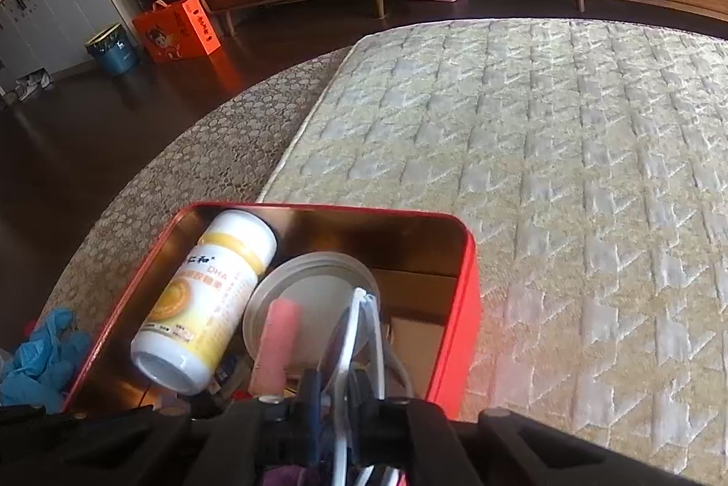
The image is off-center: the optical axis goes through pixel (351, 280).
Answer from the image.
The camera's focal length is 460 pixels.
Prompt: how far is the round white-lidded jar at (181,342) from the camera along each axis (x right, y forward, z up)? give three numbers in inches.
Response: (-2.8, 8.1, -1.3)

